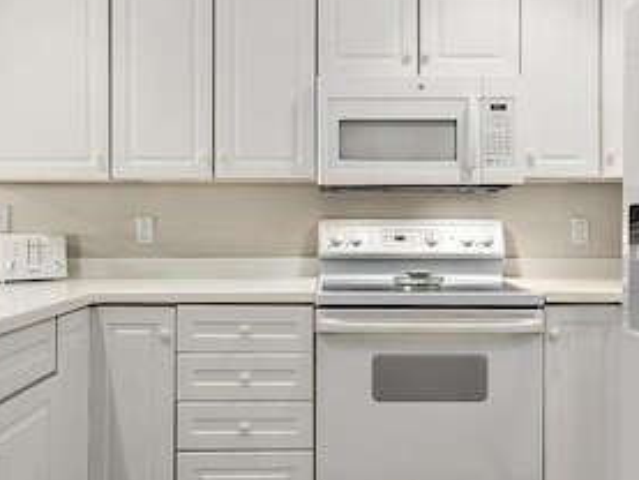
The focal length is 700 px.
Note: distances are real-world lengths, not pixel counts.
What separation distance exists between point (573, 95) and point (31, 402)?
2.28 metres

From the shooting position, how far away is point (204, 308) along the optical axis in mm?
2487

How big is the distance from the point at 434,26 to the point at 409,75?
23 cm

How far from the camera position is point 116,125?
2.87 m

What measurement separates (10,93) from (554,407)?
7.97 feet

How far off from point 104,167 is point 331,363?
4.09 ft

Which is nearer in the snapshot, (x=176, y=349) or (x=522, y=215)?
(x=176, y=349)

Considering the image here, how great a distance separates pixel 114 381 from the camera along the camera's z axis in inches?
97.1

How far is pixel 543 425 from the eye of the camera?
2.45m

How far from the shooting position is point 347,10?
9.28 ft

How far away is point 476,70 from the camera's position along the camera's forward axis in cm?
284

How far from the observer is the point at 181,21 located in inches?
112

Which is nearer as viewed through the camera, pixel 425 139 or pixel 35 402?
pixel 35 402

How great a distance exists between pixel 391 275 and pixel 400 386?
2.03 ft

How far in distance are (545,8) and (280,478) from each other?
2.11 m

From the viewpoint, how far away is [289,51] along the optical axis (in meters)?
2.84

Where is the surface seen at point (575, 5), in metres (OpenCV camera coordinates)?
(1.05, -0.96, 2.82)

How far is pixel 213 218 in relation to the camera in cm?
317

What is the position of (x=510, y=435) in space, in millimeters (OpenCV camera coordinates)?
(672, 679, 2426)

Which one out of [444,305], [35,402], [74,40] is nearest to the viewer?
[35,402]

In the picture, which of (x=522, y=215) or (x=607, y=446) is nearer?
(x=607, y=446)

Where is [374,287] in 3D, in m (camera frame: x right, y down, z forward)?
(0.23, 0.19, 2.80)

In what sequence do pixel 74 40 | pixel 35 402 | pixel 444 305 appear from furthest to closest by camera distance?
pixel 74 40 > pixel 444 305 > pixel 35 402
